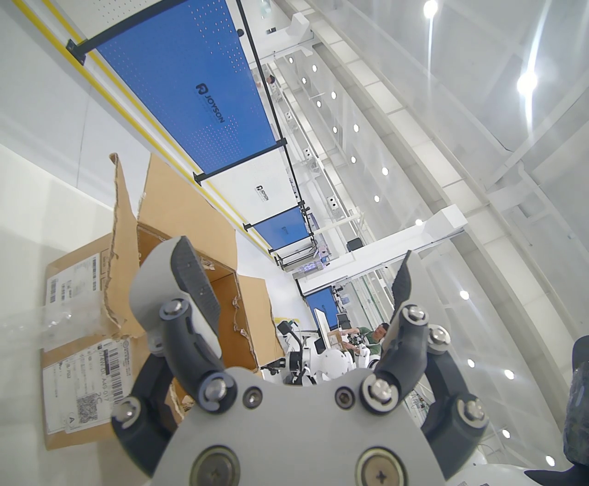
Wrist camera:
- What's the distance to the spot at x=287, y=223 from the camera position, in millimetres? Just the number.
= 4104
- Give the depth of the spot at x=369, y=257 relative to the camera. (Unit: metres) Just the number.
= 6.148
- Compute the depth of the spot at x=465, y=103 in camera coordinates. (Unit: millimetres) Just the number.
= 4845
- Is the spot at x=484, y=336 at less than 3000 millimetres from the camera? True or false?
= False.
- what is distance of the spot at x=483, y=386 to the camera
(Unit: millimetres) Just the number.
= 5558
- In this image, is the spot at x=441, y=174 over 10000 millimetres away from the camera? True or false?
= False.
